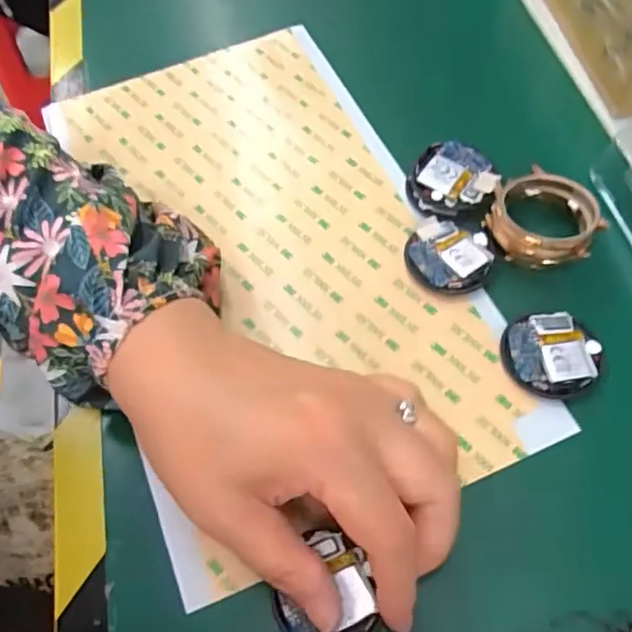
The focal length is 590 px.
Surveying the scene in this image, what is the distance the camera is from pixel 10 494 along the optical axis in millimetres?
367

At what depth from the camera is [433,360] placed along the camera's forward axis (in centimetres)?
26.1

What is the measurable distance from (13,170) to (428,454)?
204mm

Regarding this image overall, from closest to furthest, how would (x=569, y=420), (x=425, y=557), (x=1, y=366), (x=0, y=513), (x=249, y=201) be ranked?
(x=425, y=557), (x=569, y=420), (x=249, y=201), (x=0, y=513), (x=1, y=366)

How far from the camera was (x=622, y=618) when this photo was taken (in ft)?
0.663

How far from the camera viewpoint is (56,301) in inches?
8.50

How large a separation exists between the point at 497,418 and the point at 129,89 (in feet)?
0.958

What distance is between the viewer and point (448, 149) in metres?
0.306

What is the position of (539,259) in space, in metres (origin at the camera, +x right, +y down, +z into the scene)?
(0.102, -0.025, 0.267)

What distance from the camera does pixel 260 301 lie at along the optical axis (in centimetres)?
28.3

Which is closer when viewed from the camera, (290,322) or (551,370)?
(551,370)

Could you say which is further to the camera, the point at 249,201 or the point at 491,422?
the point at 249,201

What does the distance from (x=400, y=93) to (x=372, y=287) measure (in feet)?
1.889

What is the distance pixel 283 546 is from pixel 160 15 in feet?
2.241

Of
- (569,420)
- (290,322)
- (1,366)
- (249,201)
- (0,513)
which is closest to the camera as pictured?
(569,420)

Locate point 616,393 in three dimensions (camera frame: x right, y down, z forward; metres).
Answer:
(0.130, 0.034, 0.251)

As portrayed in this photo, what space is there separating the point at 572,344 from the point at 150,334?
176 millimetres

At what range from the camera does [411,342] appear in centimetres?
26.7

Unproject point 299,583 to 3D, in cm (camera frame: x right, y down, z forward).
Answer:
(-0.5, 9.1, 19.4)

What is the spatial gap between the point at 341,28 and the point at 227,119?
422 millimetres

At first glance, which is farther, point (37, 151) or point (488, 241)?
point (488, 241)

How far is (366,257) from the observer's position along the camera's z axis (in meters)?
0.294

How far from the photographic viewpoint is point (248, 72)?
37.4 centimetres
